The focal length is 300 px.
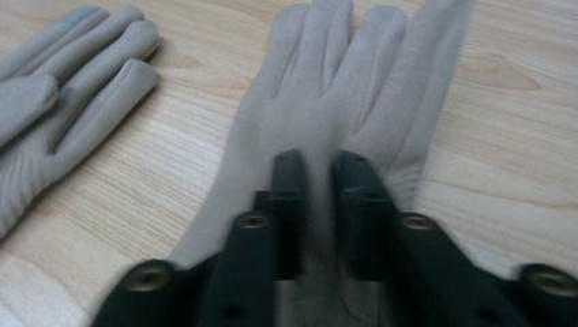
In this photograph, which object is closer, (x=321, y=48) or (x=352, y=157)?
(x=352, y=157)

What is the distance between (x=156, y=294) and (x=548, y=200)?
141mm

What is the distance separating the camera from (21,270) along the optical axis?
0.336 feet

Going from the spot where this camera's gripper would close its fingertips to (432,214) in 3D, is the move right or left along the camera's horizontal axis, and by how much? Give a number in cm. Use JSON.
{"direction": "right", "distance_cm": 4.5}

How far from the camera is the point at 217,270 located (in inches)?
2.19

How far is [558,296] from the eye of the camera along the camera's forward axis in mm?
50

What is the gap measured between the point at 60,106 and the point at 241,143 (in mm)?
77

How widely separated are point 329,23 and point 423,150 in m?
0.09

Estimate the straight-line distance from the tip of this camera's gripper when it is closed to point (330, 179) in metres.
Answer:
0.02

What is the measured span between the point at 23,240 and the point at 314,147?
111 millimetres

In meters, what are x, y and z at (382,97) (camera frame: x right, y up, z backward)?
(0.035, 0.024, -0.110)

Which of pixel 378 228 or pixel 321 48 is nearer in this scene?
pixel 378 228

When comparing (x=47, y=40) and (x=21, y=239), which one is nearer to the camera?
(x=21, y=239)

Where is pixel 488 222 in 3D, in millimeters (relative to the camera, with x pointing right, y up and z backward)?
(76, -23, -111)

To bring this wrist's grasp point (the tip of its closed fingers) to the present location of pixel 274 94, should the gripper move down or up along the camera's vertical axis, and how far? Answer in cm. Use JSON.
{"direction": "up", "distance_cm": 3.4}

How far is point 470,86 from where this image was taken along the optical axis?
5.85 inches

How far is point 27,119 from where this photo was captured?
109mm

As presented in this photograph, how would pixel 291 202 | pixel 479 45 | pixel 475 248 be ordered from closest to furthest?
pixel 291 202 → pixel 475 248 → pixel 479 45

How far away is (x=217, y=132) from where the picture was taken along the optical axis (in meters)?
0.13

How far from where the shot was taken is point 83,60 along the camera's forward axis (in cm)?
13.8

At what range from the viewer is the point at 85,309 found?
0.10m

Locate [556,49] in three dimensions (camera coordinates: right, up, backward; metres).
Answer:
(0.149, 0.063, -0.163)

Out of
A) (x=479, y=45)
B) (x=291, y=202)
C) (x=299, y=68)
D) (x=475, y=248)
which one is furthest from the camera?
(x=479, y=45)

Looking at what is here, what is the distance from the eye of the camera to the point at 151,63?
15.7 centimetres

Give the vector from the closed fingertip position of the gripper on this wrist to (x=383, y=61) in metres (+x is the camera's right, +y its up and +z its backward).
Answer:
(0.031, 0.049, -0.012)

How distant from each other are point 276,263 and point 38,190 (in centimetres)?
10.6

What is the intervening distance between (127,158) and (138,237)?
37 millimetres
